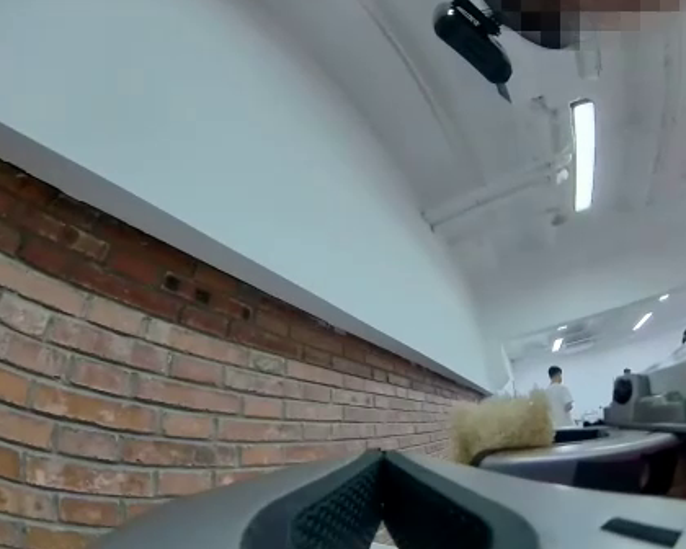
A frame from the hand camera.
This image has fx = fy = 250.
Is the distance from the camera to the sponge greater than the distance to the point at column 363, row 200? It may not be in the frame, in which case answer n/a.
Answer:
no
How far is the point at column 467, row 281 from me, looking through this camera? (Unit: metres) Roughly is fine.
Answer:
around 3.4 metres
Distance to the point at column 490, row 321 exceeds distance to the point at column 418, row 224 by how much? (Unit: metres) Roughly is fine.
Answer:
around 1.1 metres
